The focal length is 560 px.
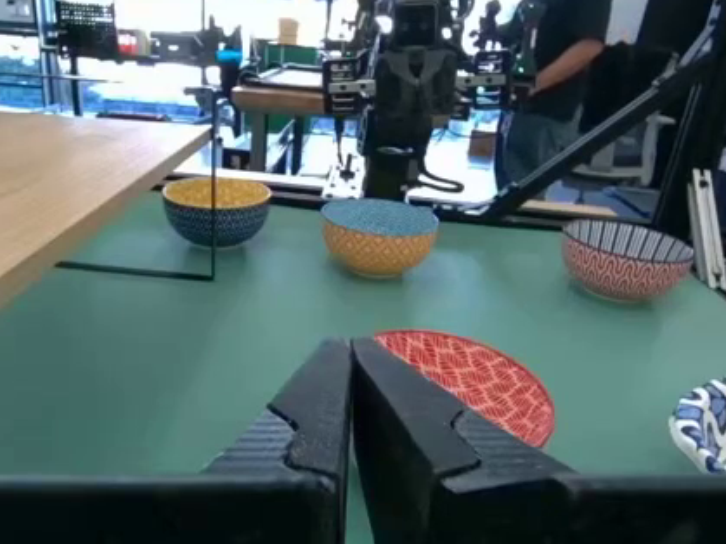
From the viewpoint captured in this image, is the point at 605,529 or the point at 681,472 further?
the point at 681,472

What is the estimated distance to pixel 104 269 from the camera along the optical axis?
539 millimetres

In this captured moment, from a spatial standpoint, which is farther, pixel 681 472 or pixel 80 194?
pixel 681 472

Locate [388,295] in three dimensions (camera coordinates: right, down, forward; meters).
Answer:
(0.024, 0.023, 0.567)

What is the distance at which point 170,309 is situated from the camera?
0.485m

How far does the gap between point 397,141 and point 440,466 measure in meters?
0.692

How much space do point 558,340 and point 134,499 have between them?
0.524 meters

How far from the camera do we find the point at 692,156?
0.753 m

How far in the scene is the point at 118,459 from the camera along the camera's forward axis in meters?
0.316

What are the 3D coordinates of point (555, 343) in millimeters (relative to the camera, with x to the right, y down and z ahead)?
(166, 63, 513)

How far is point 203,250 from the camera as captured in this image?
2.015ft

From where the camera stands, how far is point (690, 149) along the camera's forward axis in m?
0.752

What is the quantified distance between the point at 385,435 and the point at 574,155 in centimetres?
76.6

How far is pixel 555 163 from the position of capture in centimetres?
77.5

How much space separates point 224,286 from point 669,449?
14.97 inches

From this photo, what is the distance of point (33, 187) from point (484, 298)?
1.413 ft

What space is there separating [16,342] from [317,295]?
0.266 metres

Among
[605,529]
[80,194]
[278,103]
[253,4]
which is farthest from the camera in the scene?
[253,4]

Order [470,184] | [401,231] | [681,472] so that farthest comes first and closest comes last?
[470,184] > [401,231] > [681,472]

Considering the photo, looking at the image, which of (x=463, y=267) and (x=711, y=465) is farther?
(x=463, y=267)

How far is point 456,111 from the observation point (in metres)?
0.572

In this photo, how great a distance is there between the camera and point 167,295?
1.671 ft

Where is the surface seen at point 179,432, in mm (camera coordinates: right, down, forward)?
(-116, 102, 345)
